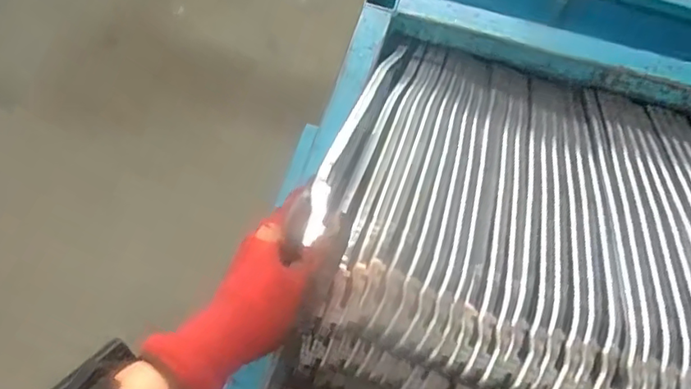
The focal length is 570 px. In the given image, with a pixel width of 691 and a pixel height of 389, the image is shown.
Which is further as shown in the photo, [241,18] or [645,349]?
[241,18]

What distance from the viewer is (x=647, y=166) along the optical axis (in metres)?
0.62

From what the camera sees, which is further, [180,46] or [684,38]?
[180,46]

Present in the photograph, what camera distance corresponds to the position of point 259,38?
2.27 meters

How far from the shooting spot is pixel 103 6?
1.94 meters

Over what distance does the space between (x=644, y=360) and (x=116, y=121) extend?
6.482 ft

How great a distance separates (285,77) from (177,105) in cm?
44.8

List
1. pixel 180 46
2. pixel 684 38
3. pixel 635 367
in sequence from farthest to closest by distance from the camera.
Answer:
1. pixel 180 46
2. pixel 684 38
3. pixel 635 367

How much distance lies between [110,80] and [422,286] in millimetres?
1879

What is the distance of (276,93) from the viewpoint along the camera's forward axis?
2.36 metres

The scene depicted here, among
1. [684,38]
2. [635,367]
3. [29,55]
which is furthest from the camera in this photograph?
[29,55]

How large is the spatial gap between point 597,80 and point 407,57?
0.23 meters

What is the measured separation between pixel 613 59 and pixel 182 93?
1.79 meters

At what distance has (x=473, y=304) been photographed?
460mm

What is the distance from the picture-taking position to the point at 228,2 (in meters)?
2.17

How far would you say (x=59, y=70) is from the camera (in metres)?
1.92

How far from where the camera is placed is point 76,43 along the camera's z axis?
192.2 centimetres

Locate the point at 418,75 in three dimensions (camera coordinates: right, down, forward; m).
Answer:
(0.084, -0.138, 0.667)

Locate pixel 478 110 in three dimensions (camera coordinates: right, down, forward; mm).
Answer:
(151, -95, 650)

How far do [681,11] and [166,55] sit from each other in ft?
5.44

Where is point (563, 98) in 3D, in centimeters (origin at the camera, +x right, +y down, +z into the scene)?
(27.1, -11.9, 71.3)

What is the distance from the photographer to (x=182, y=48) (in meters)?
2.14
